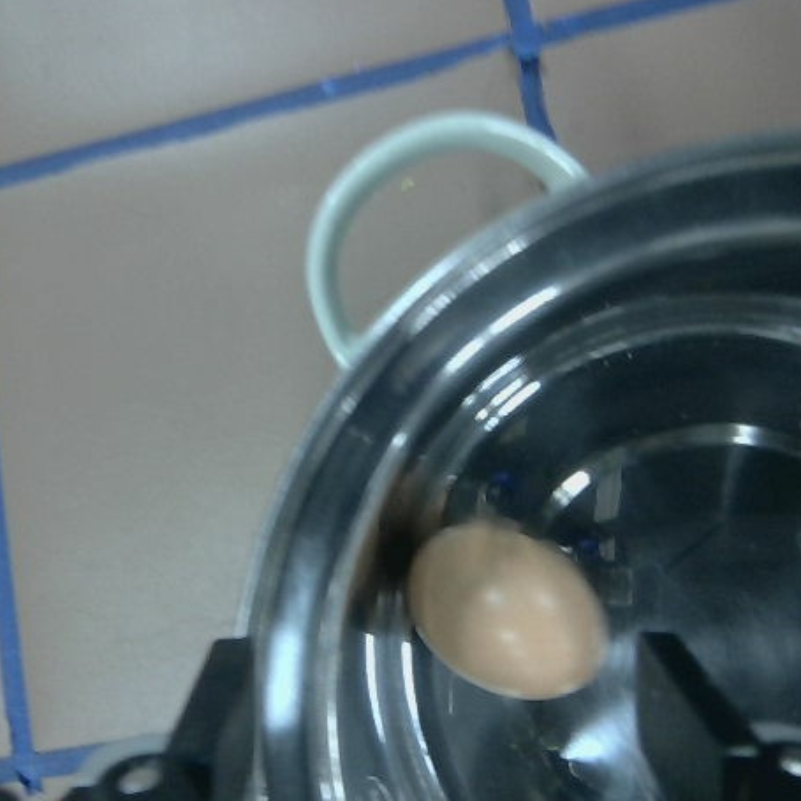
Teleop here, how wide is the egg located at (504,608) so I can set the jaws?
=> Something like 4.4 centimeters.
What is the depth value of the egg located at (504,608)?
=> The camera is 22.5 centimeters from the egg located at (504,608).
